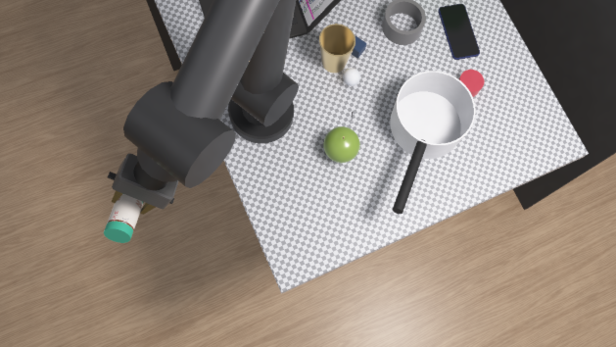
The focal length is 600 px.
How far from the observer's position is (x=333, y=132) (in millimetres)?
1252

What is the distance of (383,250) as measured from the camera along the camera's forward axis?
6.678 feet

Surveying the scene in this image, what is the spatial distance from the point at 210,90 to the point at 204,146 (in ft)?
0.261

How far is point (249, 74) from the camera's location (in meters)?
1.100

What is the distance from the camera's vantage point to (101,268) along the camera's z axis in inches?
78.26

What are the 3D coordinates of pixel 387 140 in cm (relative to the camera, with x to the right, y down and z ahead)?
(17.7, -7.3, 132.1)

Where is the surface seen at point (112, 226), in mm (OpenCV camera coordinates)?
(-321, 88, 1006)

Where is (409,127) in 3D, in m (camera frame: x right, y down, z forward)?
(0.229, -0.102, 1.328)

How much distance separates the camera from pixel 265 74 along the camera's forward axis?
1.089 m

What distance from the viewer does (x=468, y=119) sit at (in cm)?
127.9

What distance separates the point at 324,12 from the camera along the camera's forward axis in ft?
4.367

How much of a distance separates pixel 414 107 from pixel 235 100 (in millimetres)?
415

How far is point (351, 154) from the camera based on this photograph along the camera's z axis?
49.16 inches

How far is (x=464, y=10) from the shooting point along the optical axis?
1420 millimetres
